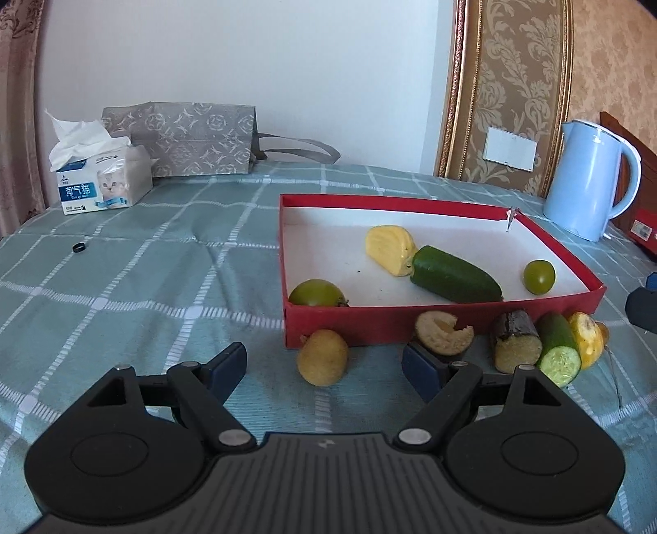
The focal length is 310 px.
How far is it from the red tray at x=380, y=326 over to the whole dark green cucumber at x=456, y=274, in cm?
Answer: 8.2 cm
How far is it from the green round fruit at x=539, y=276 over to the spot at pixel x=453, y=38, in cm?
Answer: 63.1 cm
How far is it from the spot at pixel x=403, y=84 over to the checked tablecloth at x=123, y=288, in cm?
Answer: 77.1 cm
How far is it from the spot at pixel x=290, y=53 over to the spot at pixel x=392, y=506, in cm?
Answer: 83.0 cm
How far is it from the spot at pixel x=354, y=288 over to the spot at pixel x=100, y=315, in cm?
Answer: 20.2 cm
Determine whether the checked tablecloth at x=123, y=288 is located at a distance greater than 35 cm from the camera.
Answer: no
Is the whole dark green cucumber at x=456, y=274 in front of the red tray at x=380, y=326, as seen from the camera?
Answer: no
